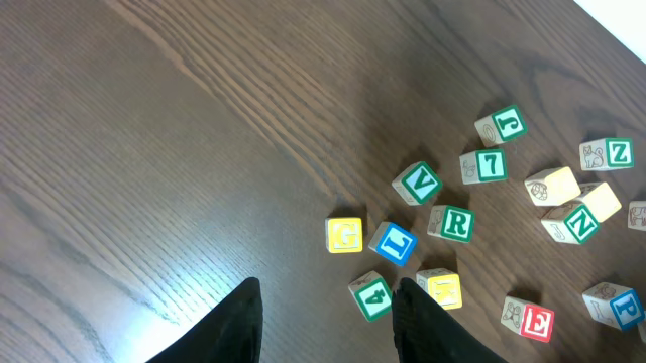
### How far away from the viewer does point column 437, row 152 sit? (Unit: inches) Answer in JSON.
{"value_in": 13.3}

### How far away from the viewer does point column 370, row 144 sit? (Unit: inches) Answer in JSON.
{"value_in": 13.0}

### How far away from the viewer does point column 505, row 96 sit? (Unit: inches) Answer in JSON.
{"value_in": 13.7}

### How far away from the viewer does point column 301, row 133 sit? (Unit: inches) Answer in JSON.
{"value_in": 12.8}

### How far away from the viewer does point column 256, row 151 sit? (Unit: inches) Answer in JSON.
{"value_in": 12.6}

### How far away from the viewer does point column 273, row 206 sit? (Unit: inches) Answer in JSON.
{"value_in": 12.5}

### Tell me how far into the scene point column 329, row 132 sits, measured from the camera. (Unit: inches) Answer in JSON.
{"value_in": 12.9}

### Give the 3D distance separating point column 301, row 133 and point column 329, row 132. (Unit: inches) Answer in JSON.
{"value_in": 1.1}

